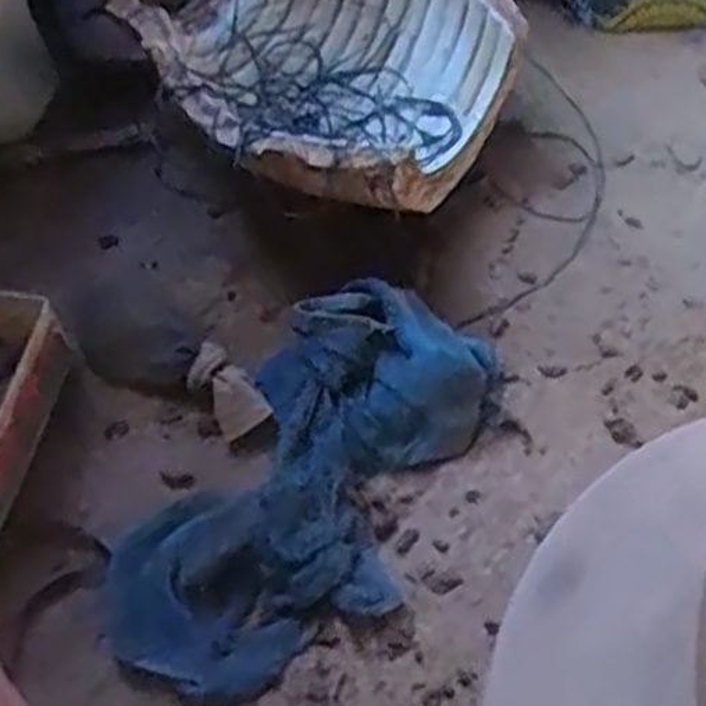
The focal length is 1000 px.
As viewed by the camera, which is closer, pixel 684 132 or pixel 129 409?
pixel 129 409

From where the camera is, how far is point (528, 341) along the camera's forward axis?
0.92m

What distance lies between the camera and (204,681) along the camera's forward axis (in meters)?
0.78

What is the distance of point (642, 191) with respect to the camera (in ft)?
3.28

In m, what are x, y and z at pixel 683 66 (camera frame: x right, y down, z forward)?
(0.362, -0.315, 1.070)

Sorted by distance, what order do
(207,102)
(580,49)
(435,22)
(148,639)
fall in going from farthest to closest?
(580,49), (435,22), (207,102), (148,639)

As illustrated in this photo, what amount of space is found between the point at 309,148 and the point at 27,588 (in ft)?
1.37

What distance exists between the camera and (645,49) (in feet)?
3.56

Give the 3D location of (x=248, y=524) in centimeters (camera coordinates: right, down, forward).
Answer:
(-8.3, 13.6, 80.3)

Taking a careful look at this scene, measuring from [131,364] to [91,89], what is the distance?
32.9 cm

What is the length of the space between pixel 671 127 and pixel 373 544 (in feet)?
1.81

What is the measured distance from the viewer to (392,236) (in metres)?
0.95

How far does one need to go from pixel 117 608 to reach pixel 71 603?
0.04m

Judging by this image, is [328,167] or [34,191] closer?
[328,167]

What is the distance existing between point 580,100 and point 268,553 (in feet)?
1.91

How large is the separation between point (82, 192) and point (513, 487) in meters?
0.54

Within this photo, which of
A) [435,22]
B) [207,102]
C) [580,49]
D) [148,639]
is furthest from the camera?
[580,49]

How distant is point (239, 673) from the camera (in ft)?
2.56

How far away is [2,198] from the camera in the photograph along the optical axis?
1.05 metres

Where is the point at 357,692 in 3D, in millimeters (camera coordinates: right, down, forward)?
(4, 258, 773)

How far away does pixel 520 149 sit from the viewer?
3.306 ft

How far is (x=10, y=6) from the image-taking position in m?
0.97
